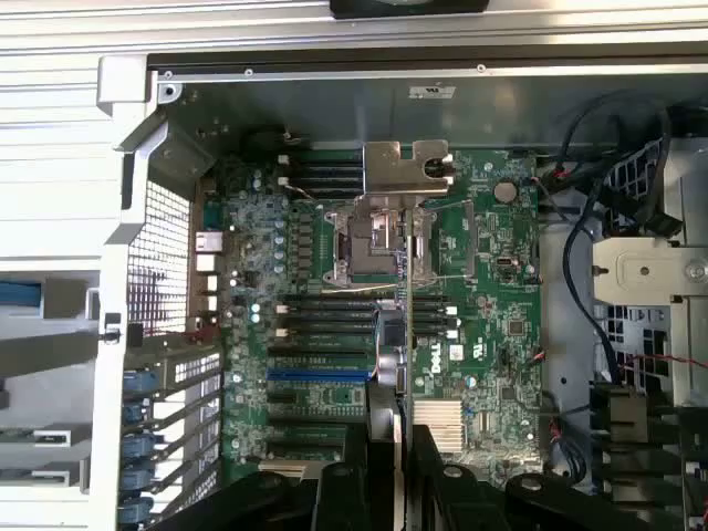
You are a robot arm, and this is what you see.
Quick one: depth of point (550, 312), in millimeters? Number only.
387
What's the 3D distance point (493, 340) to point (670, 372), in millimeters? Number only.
128
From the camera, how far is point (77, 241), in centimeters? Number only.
44.1
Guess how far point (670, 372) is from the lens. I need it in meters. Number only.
0.292
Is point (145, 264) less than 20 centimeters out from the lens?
No
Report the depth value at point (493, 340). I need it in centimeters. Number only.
38.0
